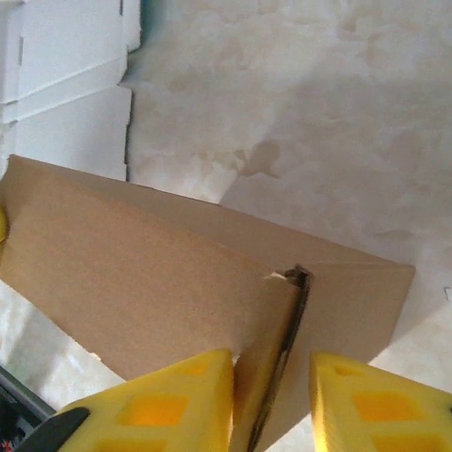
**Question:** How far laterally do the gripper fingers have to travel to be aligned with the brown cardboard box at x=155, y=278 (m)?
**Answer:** Left by 0.035 m.

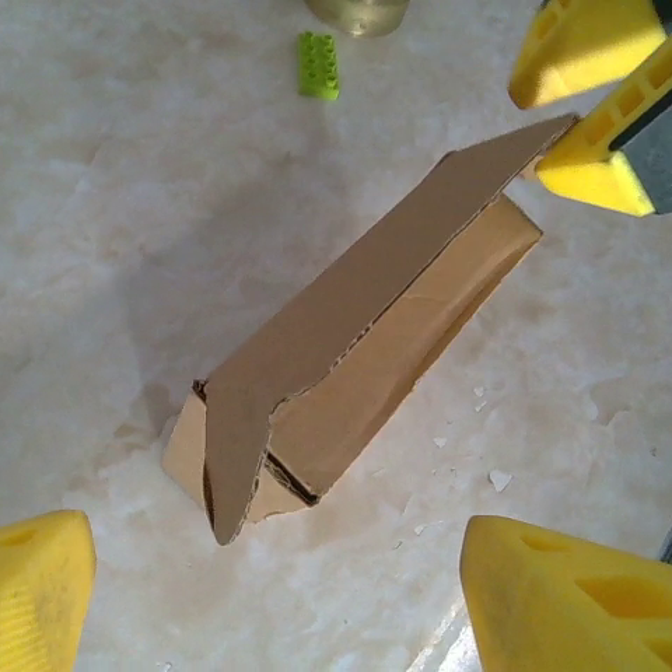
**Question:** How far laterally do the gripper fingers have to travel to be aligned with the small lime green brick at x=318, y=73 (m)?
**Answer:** Right by 0.032 m.

